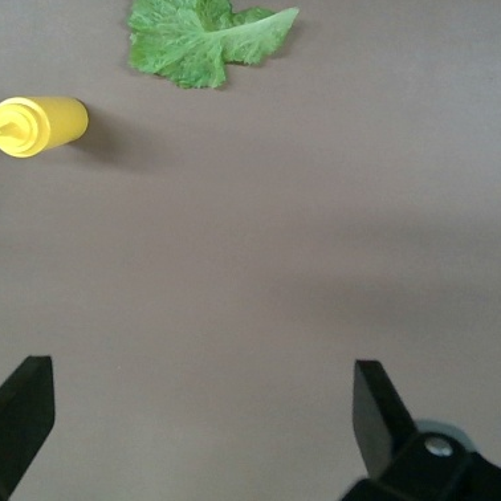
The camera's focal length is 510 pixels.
Question: Are the gripper fingertips closer than 17 cm to the green lettuce leaf?
Answer: no

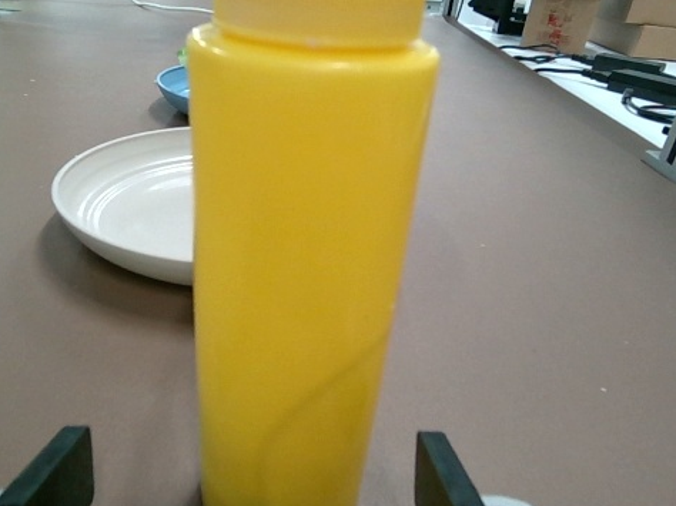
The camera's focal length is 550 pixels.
Question: Are the gripper fingertips closer than 28 cm to the yellow mustard bottle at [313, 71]?
Answer: yes

